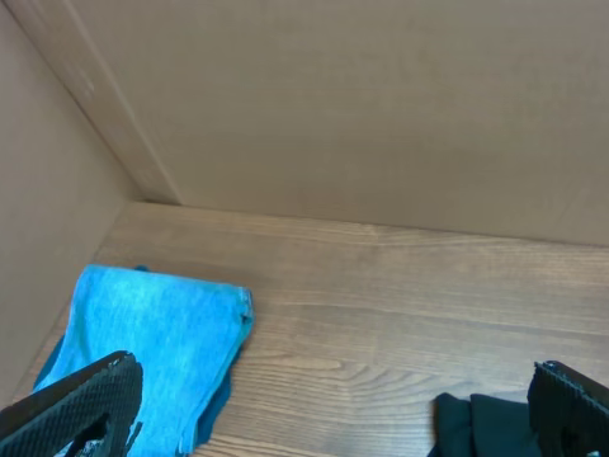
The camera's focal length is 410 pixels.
Taking depth into account, what's the distance between pixel (x=344, y=169) and pixel (x=315, y=221)?
(a) 2.9 inches
(b) 5.9 inches
-> b
For the log: distance between pixel (x=176, y=253) and pixel (x=470, y=325)?
(a) 10.5 inches
(b) 38.6 inches
(c) 20.1 inches
-> c
Which has the lower depth value, pixel (x=176, y=253) or pixel (x=452, y=135)?
(a) pixel (x=176, y=253)
(b) pixel (x=452, y=135)
-> b
Depth reading at pixel (x=470, y=325)?
(a) 38.0 inches
(b) 23.9 inches
-> b
between pixel (x=344, y=169) and pixel (x=586, y=19) which is further from camera
(a) pixel (x=586, y=19)
(b) pixel (x=344, y=169)
-> b
